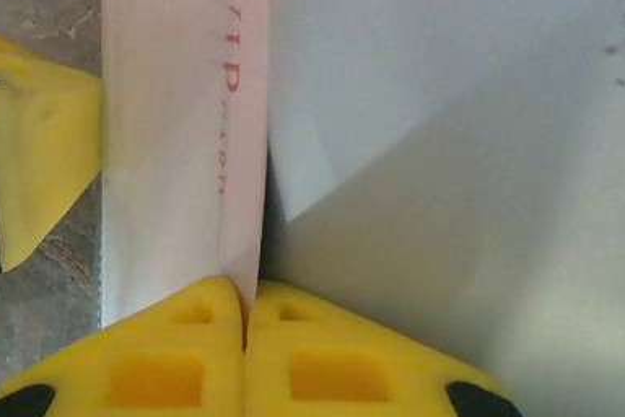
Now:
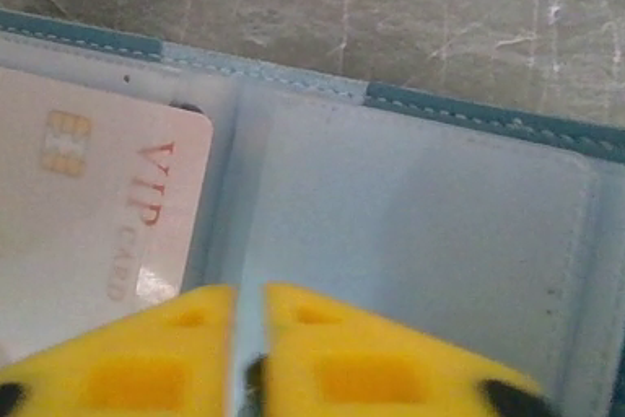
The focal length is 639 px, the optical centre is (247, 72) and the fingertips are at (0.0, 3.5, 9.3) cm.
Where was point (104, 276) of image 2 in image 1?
[211, 163]
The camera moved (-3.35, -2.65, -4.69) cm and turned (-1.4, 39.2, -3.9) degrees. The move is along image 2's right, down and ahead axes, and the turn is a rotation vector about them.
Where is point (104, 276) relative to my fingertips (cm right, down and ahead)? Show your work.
In image 1: (211, 163)
Lens distortion: small
Corrected for the turn = (211, 163) rotated by (1.4, -39.2, 3.9) degrees = (-345, 153)
Parallax in x = -345 − 104 = -449 px
Pixels from centre = -345 − 247 = -592 px
Depth = (focal length × move right − pixels from centre × move ahead) ÷ parallax = (639 × (-3.35) − (-592) × (-4.69)) ÷ (-449) = (-2140.65 − 2776.48) ÷ (-449) = -4917.13 ÷ (-449) = 11.0 cm
Right of the camera = (x − centre x) × depth ÷ focal length = (104 − 247) × 11.0 ÷ 639 = -2.5 cm
Down from the camera = (y − centre y) × depth ÷ focal length = (276 − 72) × 11.0 ÷ 639 = 3.5 cm
Offset = (right, down, depth) − fingertips = (-2.5, 3.5, 11.0) − (0.0, 3.5, 9.3) = (-2.5, 0.0, 1.7) cm
Would closing now pinch that exact spot? maybe
